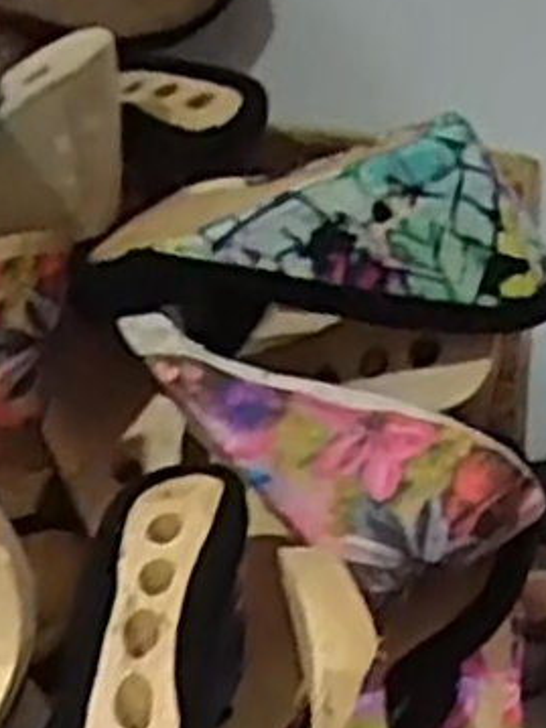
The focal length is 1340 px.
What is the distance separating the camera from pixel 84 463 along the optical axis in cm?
68.0

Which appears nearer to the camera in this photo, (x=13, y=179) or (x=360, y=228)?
(x=360, y=228)

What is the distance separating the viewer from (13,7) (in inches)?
31.33

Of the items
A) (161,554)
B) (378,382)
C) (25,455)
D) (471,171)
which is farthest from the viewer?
(25,455)

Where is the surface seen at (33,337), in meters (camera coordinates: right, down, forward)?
(-0.112, -0.012, 0.631)

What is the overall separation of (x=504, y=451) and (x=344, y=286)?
4.37 inches

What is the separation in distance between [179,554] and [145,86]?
31.6 cm

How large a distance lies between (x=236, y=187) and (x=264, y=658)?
0.732 feet

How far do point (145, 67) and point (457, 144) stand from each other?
236 millimetres

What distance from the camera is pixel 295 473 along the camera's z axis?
0.579m

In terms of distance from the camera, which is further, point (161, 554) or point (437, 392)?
point (437, 392)

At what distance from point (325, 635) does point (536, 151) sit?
13.51 inches

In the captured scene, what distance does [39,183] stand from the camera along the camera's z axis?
0.664 meters

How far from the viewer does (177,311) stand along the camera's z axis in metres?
0.636

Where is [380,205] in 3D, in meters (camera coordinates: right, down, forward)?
(0.046, -0.067, 0.589)

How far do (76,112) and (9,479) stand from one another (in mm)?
200

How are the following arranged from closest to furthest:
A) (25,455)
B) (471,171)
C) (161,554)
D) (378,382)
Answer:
1. (161,554)
2. (471,171)
3. (378,382)
4. (25,455)

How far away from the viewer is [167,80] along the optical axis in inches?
28.93

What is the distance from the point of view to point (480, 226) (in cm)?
58.2

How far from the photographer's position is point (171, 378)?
610mm

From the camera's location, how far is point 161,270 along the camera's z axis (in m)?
0.623

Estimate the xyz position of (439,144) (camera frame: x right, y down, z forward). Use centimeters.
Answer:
(6.9, -9.0, 57.9)
